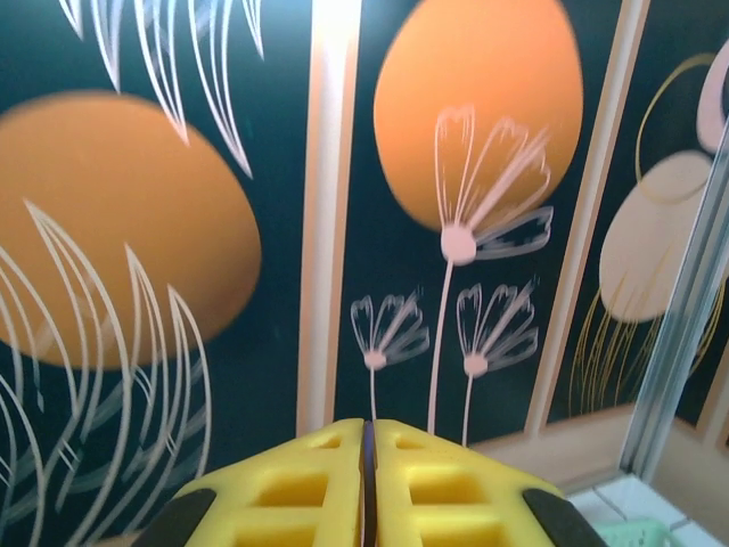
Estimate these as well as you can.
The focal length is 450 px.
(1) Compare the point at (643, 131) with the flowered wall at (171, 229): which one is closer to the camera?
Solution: Looks like the flowered wall at (171, 229).
